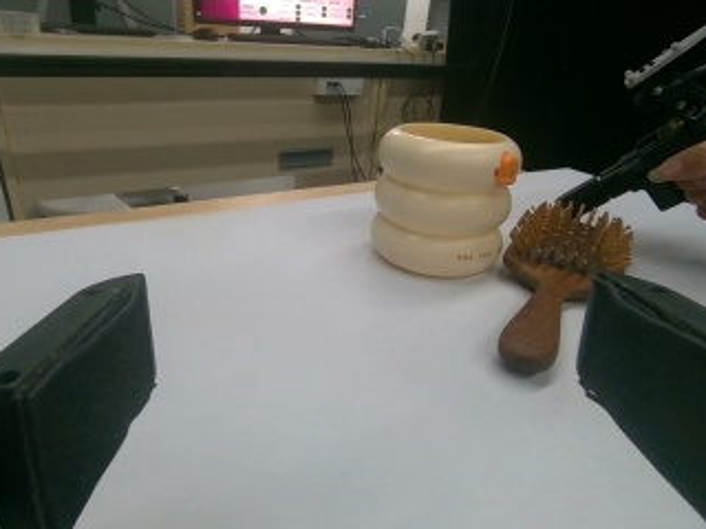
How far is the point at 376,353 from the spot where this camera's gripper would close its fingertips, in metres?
0.16

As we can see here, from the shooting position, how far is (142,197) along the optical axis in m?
1.35

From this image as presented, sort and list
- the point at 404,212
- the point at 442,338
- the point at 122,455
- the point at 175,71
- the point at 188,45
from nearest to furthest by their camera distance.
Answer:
the point at 122,455
the point at 442,338
the point at 404,212
the point at 175,71
the point at 188,45

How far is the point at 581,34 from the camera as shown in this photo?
3.698 ft

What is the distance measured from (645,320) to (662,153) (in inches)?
14.39

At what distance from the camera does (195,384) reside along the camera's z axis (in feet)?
0.76

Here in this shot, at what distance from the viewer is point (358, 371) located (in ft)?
0.83

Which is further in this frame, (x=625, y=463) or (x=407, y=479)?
(x=625, y=463)

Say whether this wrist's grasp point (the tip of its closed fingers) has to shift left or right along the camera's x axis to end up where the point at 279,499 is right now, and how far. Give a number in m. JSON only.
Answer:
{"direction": "left", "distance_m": 0.029}

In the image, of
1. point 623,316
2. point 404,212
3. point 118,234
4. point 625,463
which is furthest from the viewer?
point 118,234

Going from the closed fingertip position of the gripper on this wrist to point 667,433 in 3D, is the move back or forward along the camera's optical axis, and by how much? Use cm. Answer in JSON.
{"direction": "back", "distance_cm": 3.8}

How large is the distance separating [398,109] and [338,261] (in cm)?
151.7

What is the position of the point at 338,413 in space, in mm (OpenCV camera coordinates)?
(-7, 69, 223)

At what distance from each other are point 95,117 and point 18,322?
3.889ft

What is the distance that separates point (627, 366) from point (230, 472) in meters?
0.15

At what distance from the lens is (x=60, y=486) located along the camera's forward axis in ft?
0.20

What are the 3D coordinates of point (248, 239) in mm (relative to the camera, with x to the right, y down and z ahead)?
(-89, -21, 399)

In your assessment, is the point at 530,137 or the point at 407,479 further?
the point at 530,137

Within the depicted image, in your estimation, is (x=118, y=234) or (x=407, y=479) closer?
(x=407, y=479)

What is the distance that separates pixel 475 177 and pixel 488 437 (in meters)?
0.17

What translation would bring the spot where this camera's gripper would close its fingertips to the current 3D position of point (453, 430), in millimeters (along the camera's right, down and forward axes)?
(44, 68, 106)

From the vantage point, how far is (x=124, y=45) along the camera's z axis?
1163 millimetres

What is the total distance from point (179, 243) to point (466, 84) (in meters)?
1.36

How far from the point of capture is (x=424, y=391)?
0.24 metres

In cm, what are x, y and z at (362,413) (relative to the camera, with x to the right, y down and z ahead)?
(0.4, 7.0, 22.5)

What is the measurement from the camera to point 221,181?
1540mm

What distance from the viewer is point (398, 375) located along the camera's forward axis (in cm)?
25.2
